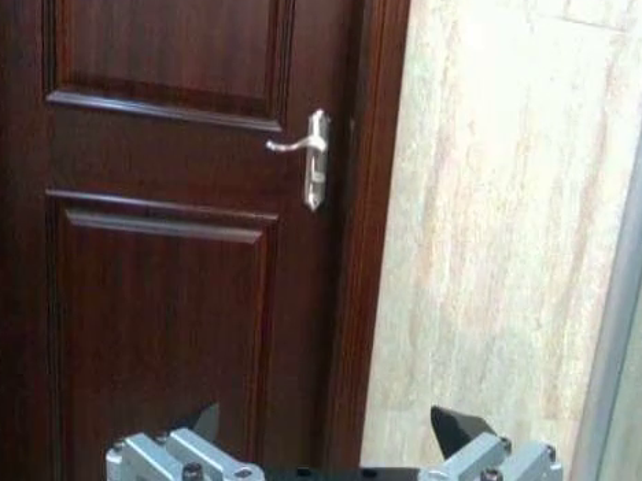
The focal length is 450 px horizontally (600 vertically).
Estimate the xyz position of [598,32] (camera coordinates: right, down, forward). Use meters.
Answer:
(0.516, -0.290, 0.860)

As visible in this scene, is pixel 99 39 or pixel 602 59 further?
pixel 602 59

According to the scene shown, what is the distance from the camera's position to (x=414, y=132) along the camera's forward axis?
82.7 centimetres

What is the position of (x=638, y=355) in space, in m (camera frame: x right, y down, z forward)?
(0.630, 0.173, 0.895)

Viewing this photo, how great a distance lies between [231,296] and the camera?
91.0cm

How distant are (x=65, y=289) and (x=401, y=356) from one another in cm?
67.3

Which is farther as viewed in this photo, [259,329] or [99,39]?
[259,329]

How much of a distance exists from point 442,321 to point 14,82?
34.20 inches

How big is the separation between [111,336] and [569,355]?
951 millimetres

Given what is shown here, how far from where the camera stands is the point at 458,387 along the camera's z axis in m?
0.91

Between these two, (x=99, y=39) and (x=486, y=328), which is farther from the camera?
(x=486, y=328)

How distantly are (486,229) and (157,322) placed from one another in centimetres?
67.1

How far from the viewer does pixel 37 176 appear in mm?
819

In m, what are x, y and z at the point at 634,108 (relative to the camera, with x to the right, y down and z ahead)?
(0.607, -0.190, 0.893)

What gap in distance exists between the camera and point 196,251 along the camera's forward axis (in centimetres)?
88.6

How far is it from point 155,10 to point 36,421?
0.67m

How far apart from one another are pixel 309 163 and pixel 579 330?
61.9cm

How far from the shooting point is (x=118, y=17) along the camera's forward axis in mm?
810

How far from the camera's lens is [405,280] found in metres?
0.86

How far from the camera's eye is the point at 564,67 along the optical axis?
0.86 meters

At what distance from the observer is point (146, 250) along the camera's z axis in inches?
34.27
